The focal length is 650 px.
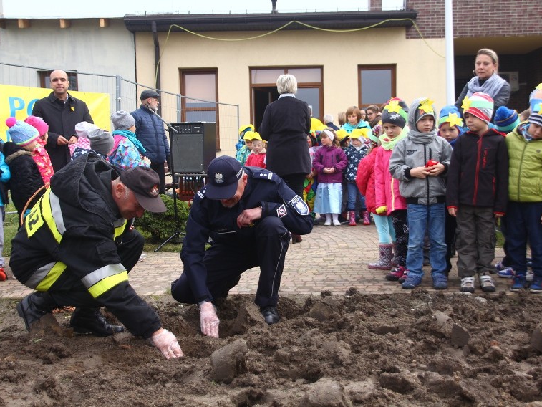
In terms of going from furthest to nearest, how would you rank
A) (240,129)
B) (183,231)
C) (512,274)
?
1. (240,129)
2. (183,231)
3. (512,274)

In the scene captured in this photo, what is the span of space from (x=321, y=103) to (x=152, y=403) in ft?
48.1

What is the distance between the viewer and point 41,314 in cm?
513

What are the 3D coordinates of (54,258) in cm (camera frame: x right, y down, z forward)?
(-155, 39, 471)

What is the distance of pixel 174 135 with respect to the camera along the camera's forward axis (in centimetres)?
983

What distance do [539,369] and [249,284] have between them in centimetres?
358

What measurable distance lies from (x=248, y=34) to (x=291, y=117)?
8.93 m

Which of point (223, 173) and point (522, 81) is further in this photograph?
point (522, 81)

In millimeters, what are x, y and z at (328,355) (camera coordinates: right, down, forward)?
(372, 971, 4191)

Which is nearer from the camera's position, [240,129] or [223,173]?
[223,173]

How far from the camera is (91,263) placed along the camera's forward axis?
440 centimetres

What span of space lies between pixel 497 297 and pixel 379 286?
1.21 m

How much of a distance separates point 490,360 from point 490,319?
1.12 metres

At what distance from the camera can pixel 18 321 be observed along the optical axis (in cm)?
571

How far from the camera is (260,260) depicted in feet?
17.9

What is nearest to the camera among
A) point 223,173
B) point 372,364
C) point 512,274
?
point 372,364

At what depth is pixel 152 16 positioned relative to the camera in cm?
1722

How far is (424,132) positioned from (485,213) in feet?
3.49

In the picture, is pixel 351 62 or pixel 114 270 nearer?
pixel 114 270

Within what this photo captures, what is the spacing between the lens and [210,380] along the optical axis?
4005mm

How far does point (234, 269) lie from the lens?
5.67 m

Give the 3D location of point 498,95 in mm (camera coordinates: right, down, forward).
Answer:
(2717, -1286, 7768)

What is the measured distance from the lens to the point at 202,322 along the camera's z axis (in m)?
5.04
